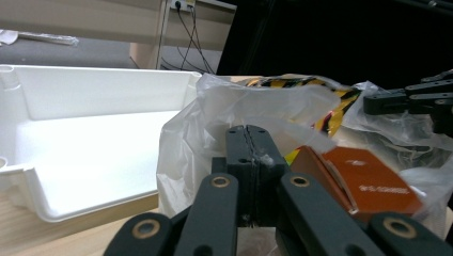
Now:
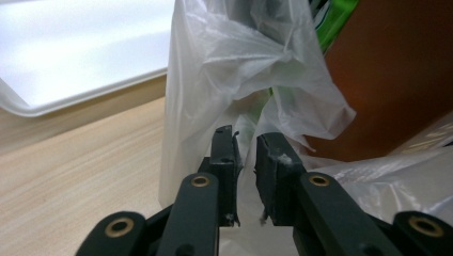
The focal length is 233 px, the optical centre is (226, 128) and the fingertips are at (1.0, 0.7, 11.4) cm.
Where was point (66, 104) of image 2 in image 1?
[80, 213]
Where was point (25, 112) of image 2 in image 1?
[50, 219]
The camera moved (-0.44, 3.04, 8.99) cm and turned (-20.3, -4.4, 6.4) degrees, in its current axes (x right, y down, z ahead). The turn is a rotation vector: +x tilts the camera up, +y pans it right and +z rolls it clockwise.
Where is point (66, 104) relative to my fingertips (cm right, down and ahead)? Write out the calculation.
In image 1: (80, 213)
Lens distortion: small
With the camera's turn undone = (80, 213) rotated by (20.3, 4.4, -6.4) degrees = (118, 138)
Disparity in x = 118 - 66 = 52 px
Pixels from centre = 118 - 226 = -108 px
Depth = (focal length * move right - pixels from centre * move ahead) / disparity = (233 * (-0.44) - (-108) * 8.99) / 52 = (-102.52 - (-970.92)) / 52 = 868.4 / 52 = 16.7 cm
Right of the camera: about -11.6 cm
Down from the camera: about -1.8 cm
Offset = (right, down, depth) - fingertips = (-11.6, -1.8, 16.7) - (1.0, 0.7, 11.4) = (-12.6, -2.5, 5.3) cm
Between the fingers? no
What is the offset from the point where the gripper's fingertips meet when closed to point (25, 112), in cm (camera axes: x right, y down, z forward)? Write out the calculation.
In image 1: (50, 219)
Lens distortion: small
With the camera's turn undone = (50, 219) rotated by (20.3, 4.4, -6.4) degrees = (94, 146)
Disparity in x = 94 - 25 = 69 px
Pixels from centre = 94 - 226 = -132 px
Depth = (focal length * move right - pixels from centre * move ahead) / disparity = (233 * (-0.44) - (-132) * 8.99) / 69 = (-102.52 - (-1186.68)) / 69 = 1084.16 / 69 = 15.7 cm
Right of the camera: about -13.7 cm
Down from the camera: about -1.1 cm
Offset = (right, down, depth) - fingertips = (-13.7, -1.1, 15.7) - (1.0, 0.7, 11.4) = (-14.7, -1.8, 4.3) cm
Between the fingers? no
